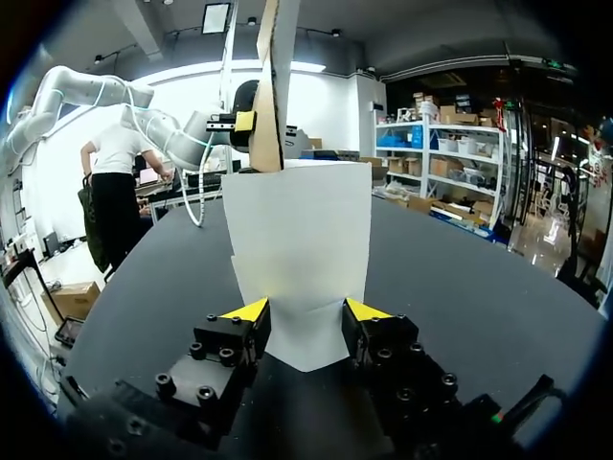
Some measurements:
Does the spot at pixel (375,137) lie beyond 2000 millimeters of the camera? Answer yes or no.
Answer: yes
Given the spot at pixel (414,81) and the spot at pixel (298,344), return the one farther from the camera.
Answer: the spot at pixel (414,81)
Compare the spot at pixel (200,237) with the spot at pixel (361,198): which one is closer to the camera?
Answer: the spot at pixel (361,198)
